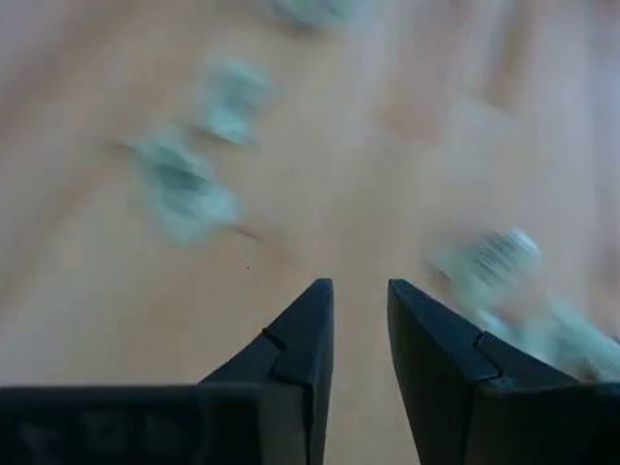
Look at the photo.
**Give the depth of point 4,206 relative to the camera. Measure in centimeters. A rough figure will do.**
About 17 cm.

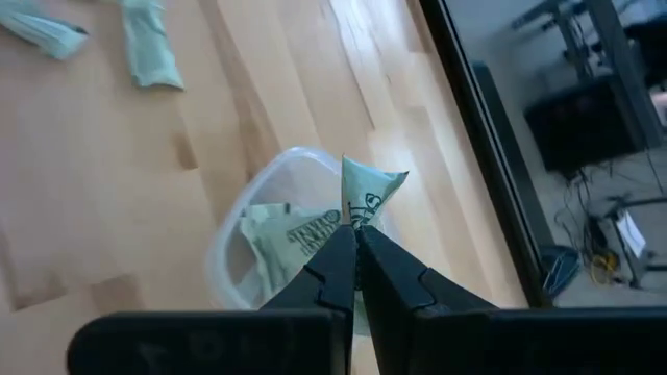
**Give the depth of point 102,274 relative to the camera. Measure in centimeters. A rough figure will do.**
About 15 cm.

